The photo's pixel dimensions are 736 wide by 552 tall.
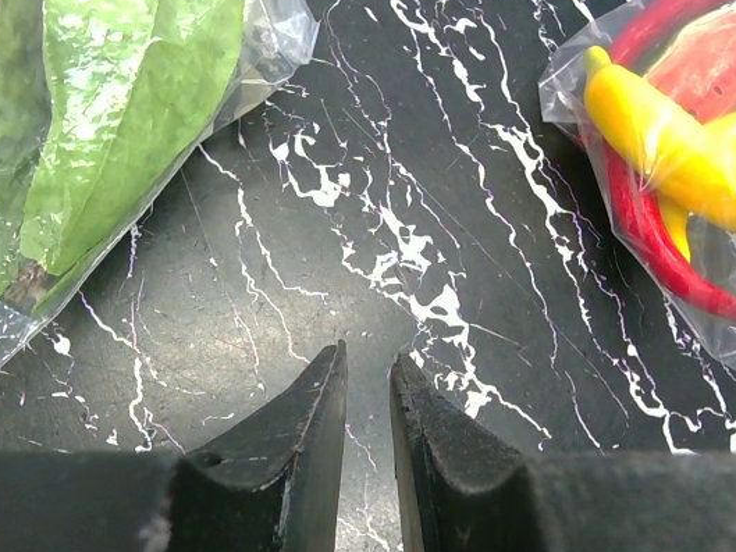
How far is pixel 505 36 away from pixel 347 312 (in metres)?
0.213

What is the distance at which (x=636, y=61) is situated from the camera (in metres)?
0.304

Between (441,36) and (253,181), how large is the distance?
154 mm

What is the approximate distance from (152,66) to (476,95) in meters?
0.206

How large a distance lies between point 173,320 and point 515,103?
0.236 m

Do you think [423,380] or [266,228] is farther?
[266,228]

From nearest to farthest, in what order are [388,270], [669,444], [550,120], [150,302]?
[150,302] → [388,270] → [669,444] → [550,120]

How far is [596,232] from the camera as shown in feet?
1.078

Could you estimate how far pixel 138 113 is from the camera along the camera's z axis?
0.173m

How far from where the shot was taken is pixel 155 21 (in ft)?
0.563

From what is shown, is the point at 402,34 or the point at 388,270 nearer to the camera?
the point at 388,270

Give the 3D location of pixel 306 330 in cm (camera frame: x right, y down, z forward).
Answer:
(-2.8, 2.5, 25.0)

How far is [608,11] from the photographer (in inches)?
15.37

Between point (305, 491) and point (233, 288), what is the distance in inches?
7.08

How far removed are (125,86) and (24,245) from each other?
0.059m

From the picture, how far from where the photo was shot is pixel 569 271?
313 millimetres

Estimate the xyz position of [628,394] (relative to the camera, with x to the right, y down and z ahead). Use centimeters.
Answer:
(14.8, 6.7, 30.4)

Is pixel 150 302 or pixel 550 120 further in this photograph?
pixel 550 120

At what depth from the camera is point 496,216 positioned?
12.03 inches

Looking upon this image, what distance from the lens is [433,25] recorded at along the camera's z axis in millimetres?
328

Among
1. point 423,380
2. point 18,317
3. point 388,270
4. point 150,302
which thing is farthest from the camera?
point 388,270

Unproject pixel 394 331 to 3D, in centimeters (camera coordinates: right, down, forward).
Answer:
(1.3, 2.7, 26.5)

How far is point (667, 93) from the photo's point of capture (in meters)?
0.289
